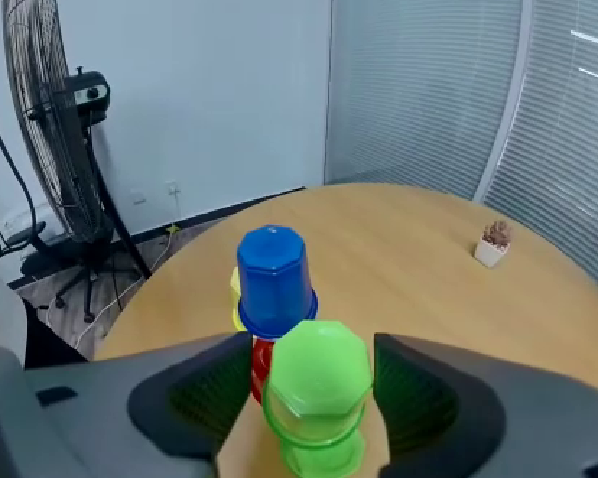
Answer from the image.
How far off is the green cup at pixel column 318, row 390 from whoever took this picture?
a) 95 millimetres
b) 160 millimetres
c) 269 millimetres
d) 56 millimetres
a
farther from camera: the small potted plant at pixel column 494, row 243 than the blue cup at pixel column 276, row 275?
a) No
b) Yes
b
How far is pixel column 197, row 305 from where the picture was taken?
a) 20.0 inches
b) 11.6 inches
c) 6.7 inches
b
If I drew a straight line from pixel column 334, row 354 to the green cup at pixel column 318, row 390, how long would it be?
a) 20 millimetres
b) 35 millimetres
a
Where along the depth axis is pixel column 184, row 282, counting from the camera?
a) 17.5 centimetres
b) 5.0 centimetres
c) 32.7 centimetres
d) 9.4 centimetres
c
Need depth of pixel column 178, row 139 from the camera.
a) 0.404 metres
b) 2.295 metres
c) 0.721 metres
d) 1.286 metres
d
